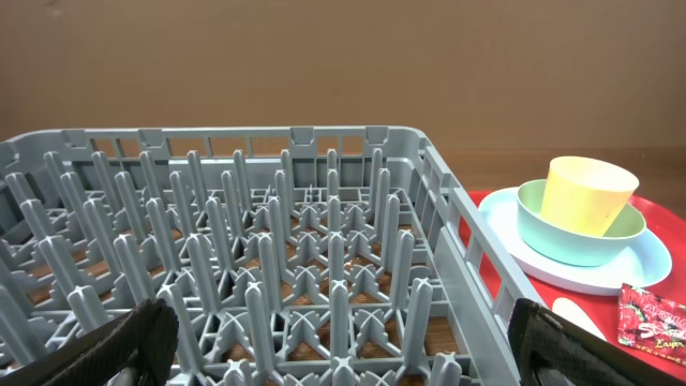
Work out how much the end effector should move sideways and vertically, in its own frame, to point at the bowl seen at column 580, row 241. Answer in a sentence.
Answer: Move the gripper 0.226 m right and 0.114 m down.
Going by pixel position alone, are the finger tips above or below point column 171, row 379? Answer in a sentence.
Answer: The finger tips appear above point column 171, row 379 in the photo.
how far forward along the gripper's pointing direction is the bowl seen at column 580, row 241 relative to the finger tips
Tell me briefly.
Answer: Roughly 0.205 m.
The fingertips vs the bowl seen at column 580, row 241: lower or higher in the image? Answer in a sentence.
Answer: In the image, the fingertips appear lower than the bowl seen at column 580, row 241.
